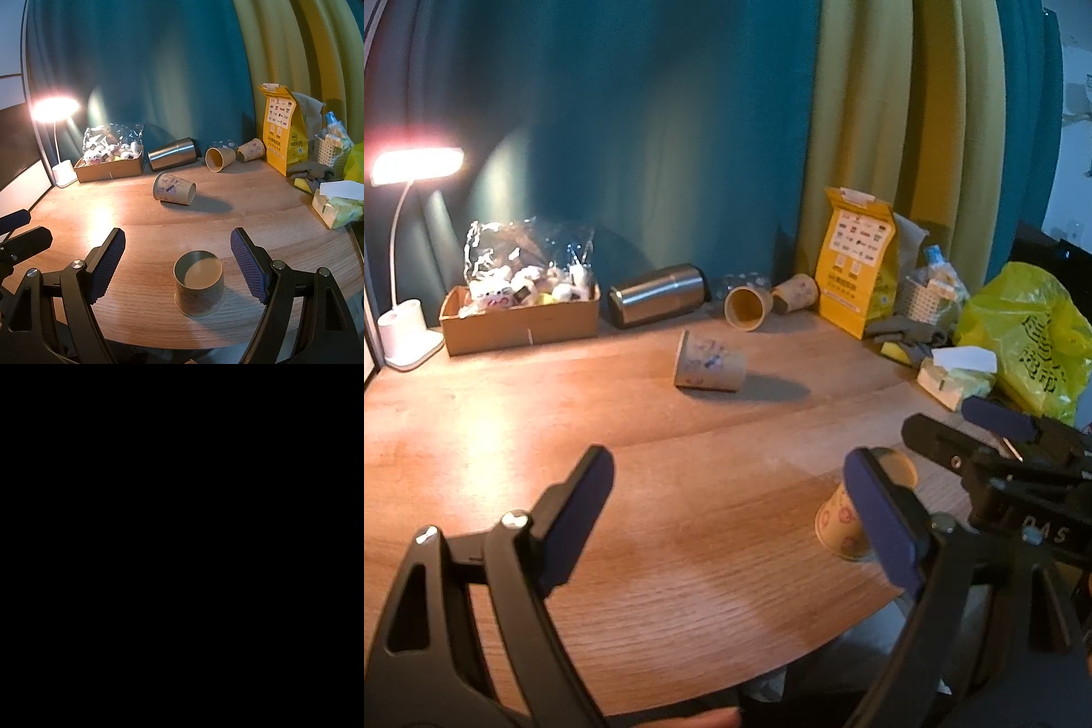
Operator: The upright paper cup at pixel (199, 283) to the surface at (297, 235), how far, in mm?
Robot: 230
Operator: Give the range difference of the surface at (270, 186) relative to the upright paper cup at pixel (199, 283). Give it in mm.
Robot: 261
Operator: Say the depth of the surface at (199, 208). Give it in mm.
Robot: 385
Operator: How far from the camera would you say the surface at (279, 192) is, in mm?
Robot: 386
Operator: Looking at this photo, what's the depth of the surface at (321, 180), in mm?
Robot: 316
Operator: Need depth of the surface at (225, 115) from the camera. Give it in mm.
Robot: 579
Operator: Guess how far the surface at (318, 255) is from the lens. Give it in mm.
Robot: 213
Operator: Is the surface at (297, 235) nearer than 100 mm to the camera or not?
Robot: no
